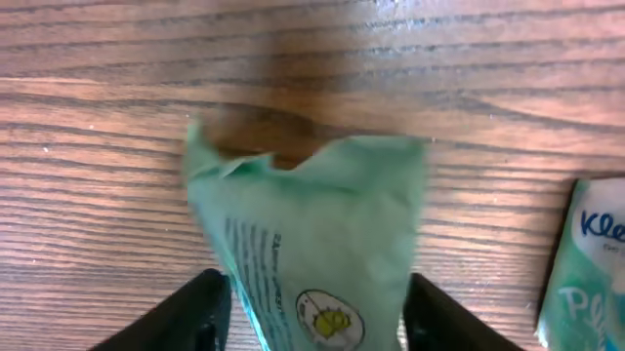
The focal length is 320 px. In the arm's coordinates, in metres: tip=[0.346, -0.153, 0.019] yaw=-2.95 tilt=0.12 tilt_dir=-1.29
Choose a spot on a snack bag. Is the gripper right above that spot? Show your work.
Snack bag: at (309, 217)
Spot straight below the gripper: (311, 242)
Offset right in the image ≈ -0.001 m
Offset up in the image ≈ 0.024 m
Image right, in the arm's axes = (cos(yaw), sin(yaw)) = (cos(-2.95), sin(-2.95)) = (-0.982, -0.190)
Image up, in the arm's axes = (-sin(yaw), cos(yaw)) = (0.190, -0.982)
Move = offset right · image right + offset up · image up = -0.001 · (-0.982, -0.190) + 0.024 · (0.190, -0.982) = (0.006, -0.023) m
Goal = tip + move = (0.346, -0.153) + (0.006, -0.023) = (0.352, -0.176) m
Length of the move = √(0.006² + (-0.023)²) = 0.024 m
Lined up (within 0.02 m)? 0.024 ≥ 0.02, so no
